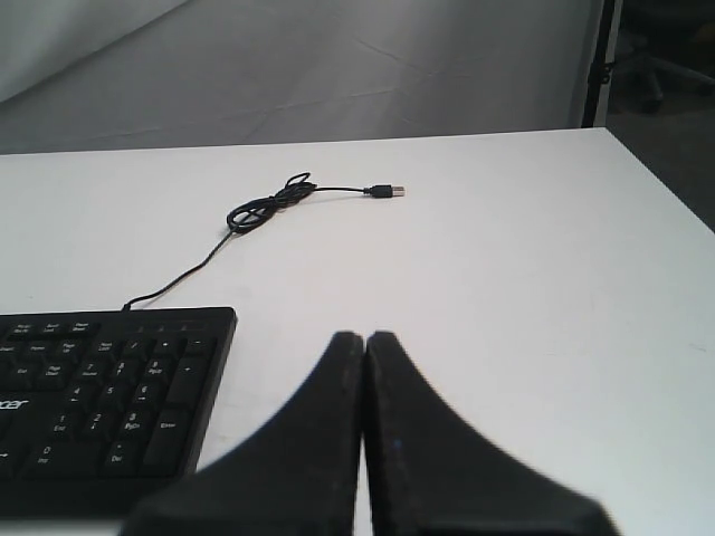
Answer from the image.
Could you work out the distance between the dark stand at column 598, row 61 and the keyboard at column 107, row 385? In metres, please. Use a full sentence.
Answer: The vector from the dark stand at column 598, row 61 to the keyboard at column 107, row 385 has a length of 0.882 m.
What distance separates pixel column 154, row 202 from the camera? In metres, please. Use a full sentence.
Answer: The depth of pixel column 154, row 202 is 0.542 m.
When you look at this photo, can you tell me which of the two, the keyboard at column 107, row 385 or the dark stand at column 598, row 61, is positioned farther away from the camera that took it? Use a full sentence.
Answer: Of the two, the keyboard at column 107, row 385 and the dark stand at column 598, row 61, the farther is the dark stand.
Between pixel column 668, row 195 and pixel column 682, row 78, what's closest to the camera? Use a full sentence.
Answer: In the comparison between pixel column 668, row 195 and pixel column 682, row 78, the closer to the camera is pixel column 668, row 195.
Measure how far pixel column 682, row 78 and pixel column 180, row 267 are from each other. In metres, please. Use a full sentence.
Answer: Measured point to point, pixel column 682, row 78 and pixel column 180, row 267 are 2.616 m apart.
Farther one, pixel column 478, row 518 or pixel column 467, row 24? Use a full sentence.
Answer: Of pixel column 478, row 518 and pixel column 467, row 24, the one farther from the camera is pixel column 467, row 24.
